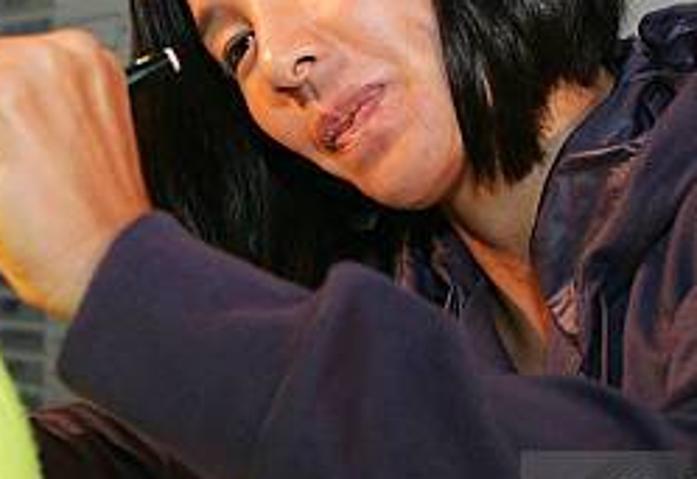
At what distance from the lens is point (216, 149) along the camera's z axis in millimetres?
1548

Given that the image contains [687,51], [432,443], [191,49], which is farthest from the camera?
[191,49]

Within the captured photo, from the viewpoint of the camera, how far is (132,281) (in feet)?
2.20

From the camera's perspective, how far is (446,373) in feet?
2.10

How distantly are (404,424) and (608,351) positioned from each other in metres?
0.47

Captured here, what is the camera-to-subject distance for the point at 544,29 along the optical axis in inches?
49.5

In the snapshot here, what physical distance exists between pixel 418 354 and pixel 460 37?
0.62 m

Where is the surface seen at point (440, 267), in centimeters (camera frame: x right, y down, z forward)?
(8, 3, 140)

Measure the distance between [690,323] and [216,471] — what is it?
30cm

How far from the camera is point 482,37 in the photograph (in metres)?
1.23

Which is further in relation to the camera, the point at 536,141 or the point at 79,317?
the point at 536,141

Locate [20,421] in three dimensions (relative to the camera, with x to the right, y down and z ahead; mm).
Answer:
(-133, 74, 637)

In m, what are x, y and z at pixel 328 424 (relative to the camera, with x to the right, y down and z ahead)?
(-0.01, 0.07, 0.62)

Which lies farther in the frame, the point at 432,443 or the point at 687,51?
the point at 687,51

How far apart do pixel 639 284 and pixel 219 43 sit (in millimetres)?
457

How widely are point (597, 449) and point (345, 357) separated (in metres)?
0.12

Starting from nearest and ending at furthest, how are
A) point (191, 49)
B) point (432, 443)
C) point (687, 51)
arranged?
1. point (432, 443)
2. point (687, 51)
3. point (191, 49)

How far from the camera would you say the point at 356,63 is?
3.95ft

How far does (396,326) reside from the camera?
25.0 inches

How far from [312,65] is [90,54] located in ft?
1.10

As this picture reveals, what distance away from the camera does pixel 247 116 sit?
153cm

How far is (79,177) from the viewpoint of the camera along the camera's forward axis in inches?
31.4
